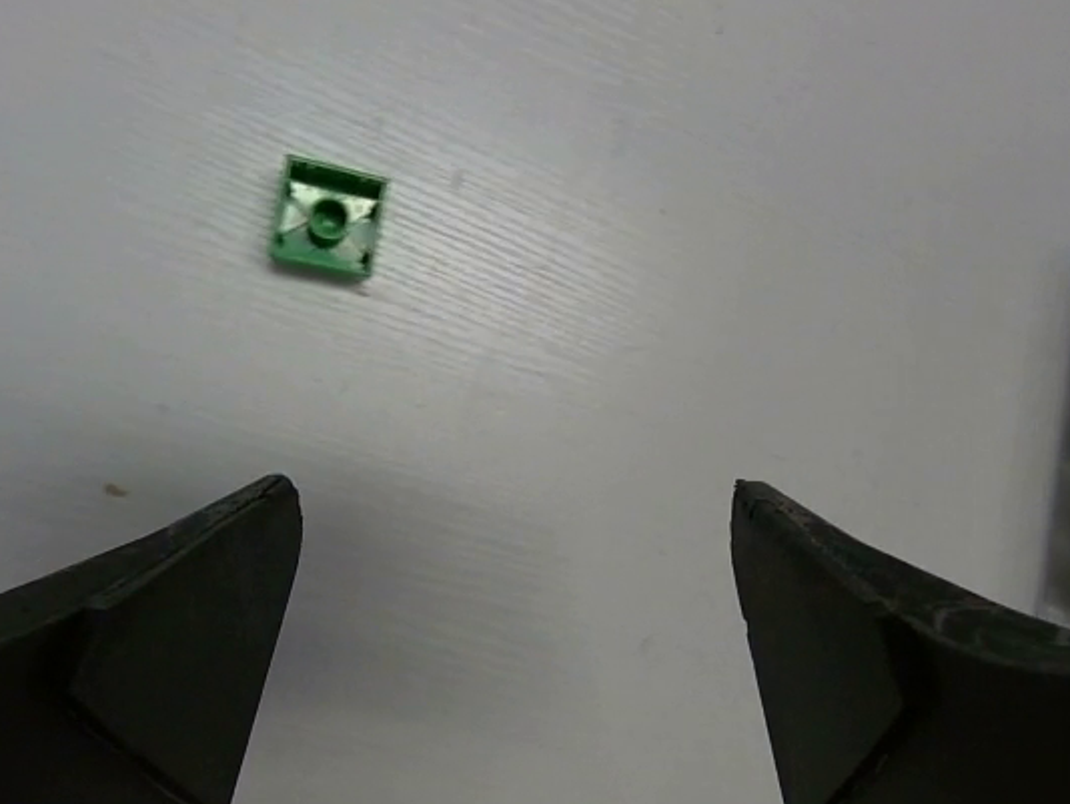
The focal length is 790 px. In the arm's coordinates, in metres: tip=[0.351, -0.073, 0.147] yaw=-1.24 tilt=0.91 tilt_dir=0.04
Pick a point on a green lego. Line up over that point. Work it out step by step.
Green lego: pixel (329, 205)
Going straight down, the gripper lands at: (396, 444)
Gap right in the picture ≈ -0.024 m
Gap up in the picture ≈ 0.078 m
Picture right, in the arm's axes = (cos(yaw), sin(yaw)) = (cos(-1.24), sin(-1.24)) = (0.325, -0.946)
Picture up, in the arm's axes = (-sin(yaw), cos(yaw)) = (0.946, 0.325)
Move = gap right * picture right + gap up * picture up = -0.024 * (0.325, -0.946) + 0.078 * (0.946, 0.325) = (0.066, 0.048) m
New position = tip + move = (0.351, -0.073) + (0.066, 0.048) = (0.417, -0.025) m
Distance to move = sqrt(0.066^2 + 0.048^2) = 0.082 m
Lined up before the move (within 0.02 m)? 0.082 >= 0.02, so no
